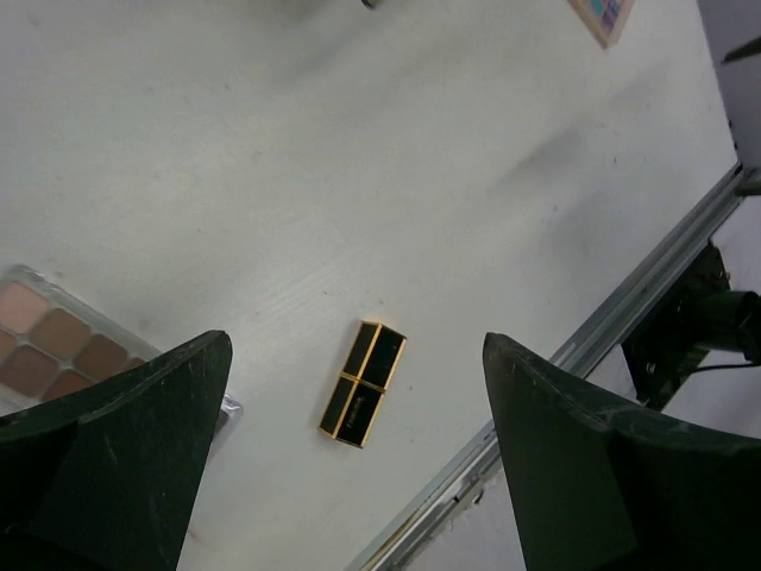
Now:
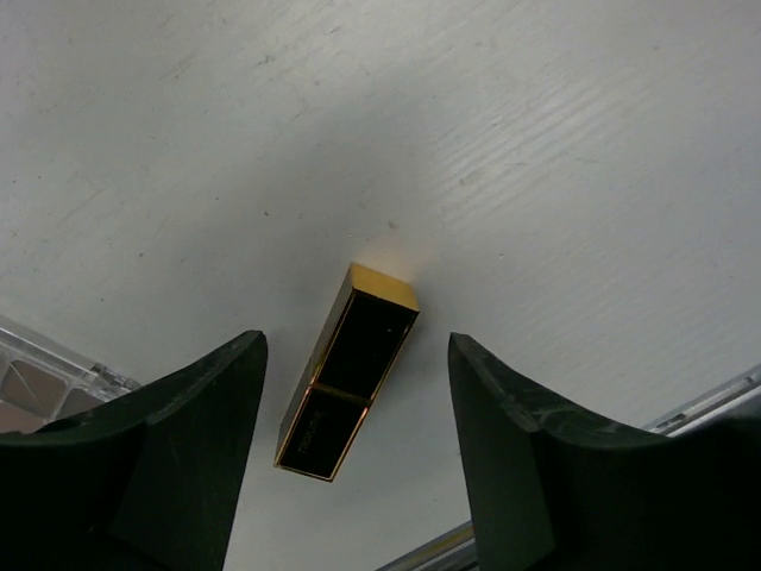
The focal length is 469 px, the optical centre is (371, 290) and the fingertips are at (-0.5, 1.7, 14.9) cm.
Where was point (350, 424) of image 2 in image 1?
[373, 406]
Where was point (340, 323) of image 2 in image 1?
[373, 343]
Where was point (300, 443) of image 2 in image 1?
[348, 420]
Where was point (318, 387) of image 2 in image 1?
[361, 381]
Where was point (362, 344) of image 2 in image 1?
[381, 355]
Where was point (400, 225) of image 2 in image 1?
[385, 302]
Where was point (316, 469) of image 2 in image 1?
[355, 439]
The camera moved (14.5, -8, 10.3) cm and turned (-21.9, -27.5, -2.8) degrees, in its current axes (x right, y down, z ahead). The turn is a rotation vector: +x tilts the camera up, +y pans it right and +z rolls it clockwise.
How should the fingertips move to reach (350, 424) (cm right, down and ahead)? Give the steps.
In image 1: (373, 406)
Lens distortion: small
With the camera's turn undone = (373, 406) rotated by (21.9, 27.5, 2.8) degrees = (616, 229)
Parallax in x = 616 - 350 = 266 px
Pixels from centre = 616 - 371 = 245 px
Depth = (focal length · move right - pixels from centre · move ahead) / parallax = (469 · 14.5 - 245 · 10.3) / 266 = (6800.5 - 2523.5) / 266 = 4277 / 266 = 16.1 cm
Right of the camera = (x - centre x) · depth / focal length = (350 - 371) · 16.1 / 469 = -0.7 cm
Down from the camera = (y - centre y) · depth / focal length = (424 - 290) · 16.1 / 469 = 4.6 cm
Offset = (right, down, depth) - fingertips = (-0.7, 4.6, 16.1) - (-0.5, 1.7, 14.9) = (-0.2, 2.9, 1.2) cm
Is that point where the fingertips would close? no
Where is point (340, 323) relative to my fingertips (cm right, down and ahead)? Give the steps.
In image 1: (373, 343)
Lens distortion: small
With the camera's turn undone = (373, 343) rotated by (21.9, 27.5, 2.8) degrees = (627, 158)
Parallax in x = 627 - 340 = 287 px
Pixels from centre = 627 - 371 = 256 px
Depth = (focal length · move right - pixels from centre · move ahead) / parallax = (469 · 14.5 - 256 · 10.3) / 287 = (6800.5 - 2636.8) / 287 = 4163.7 / 287 = 14.5 cm
Right of the camera = (x - centre x) · depth / focal length = (340 - 371) · 14.5 / 469 = -1.0 cm
Down from the camera = (y - centre y) · depth / focal length = (323 - 290) · 14.5 / 469 = 1.0 cm
Offset = (right, down, depth) - fingertips = (-1.0, 1.0, 14.5) - (-0.5, 1.7, 14.9) = (-0.5, -0.7, -0.4) cm
Is that point where the fingertips would close? yes
